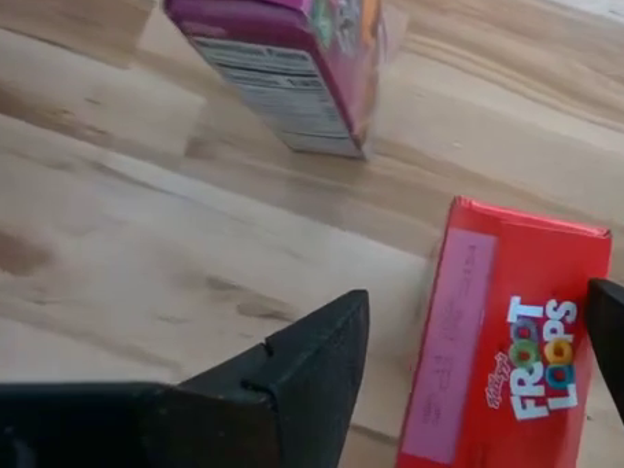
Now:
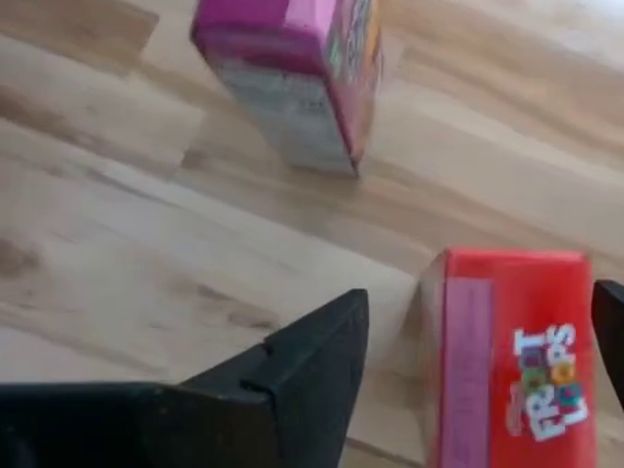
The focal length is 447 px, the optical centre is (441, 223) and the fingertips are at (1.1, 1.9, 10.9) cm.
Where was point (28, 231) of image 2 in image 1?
[40, 227]
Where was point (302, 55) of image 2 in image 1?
[285, 22]
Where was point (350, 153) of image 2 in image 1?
[351, 131]
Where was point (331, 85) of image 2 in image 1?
[320, 55]
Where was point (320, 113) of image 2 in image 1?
[313, 88]
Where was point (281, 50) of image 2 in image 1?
[262, 18]
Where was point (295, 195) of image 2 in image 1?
[301, 180]
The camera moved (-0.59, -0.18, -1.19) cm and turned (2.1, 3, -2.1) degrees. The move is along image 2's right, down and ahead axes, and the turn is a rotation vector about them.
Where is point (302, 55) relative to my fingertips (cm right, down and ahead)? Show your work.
Same point in image 1: (285, 22)
Lens distortion: small
Without the rotation = (285, 22) rotated by (-2.1, -3, 2.1) degrees = (268, 32)
Shift in x = 268 - 302 = -34 px
Pixels from centre = 268 - 441 = -173 px
Depth = (focal length * move right - pixels from centre * move ahead) / shift = (447 * (-0.59) - (-173) * (-1.19)) / (-34) = (-263.73 - 205.87) / (-34) = -469.6 / (-34) = 13.8 cm
Right of the camera = (x - centre x) * depth / focal length = (302 - 441) * 13.8 / 447 = -4.3 cm
Down from the camera = (y - centre y) * depth / focal length = (55 - 223) * 13.8 / 447 = -5.2 cm
From the fingertips = (right, down, depth) - fingertips = (-4.3, -5.2, 13.8) - (1.1, 1.9, 10.9) = (-5.4, -7.1, 2.9) cm
Between the fingers? no
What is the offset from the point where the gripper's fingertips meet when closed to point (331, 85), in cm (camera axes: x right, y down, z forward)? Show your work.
Same point in image 1: (320, 55)
Lens distortion: small
Without the rotation = (320, 55) rotated by (-2.1, -3, 2.1) degrees = (302, 66)
Shift in x = 302 - 331 = -29 px
Pixels from centre = 302 - 441 = -139 px
Depth = (focal length * move right - pixels from centre * move ahead) / shift = (447 * (-0.59) - (-139) * (-1.19)) / (-29) = (-263.73 - 165.41) / (-29) = -429.14 / (-29) = 14.8 cm
Right of the camera = (x - centre x) * depth / focal length = (331 - 441) * 14.8 / 447 = -3.6 cm
Down from the camera = (y - centre y) * depth / focal length = (85 - 223) * 14.8 / 447 = -4.6 cm
From the fingertips = (right, down, depth) - fingertips = (-3.6, -4.6, 14.8) - (1.1, 1.9, 10.9) = (-4.7, -6.5, 3.9) cm
Between the fingers? no
